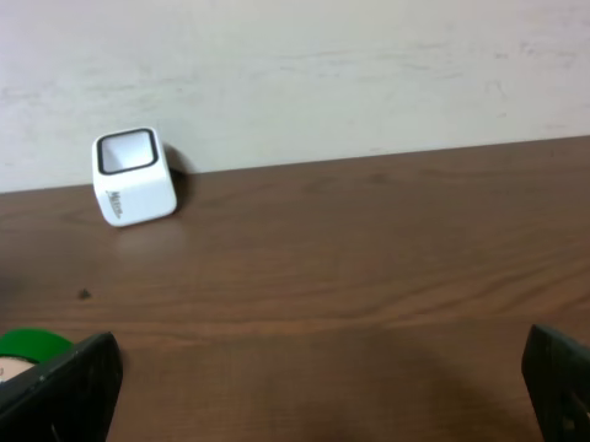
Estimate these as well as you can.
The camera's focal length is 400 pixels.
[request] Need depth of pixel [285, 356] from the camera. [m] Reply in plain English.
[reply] It's 0.297 m away.
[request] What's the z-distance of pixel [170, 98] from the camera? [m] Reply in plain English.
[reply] Depth: 0.562 m.
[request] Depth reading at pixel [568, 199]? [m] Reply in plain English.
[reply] 0.427 m, roughly.
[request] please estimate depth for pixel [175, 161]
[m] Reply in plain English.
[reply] Its depth is about 0.612 m.
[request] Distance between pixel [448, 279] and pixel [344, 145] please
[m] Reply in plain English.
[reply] Approximately 0.302 m.
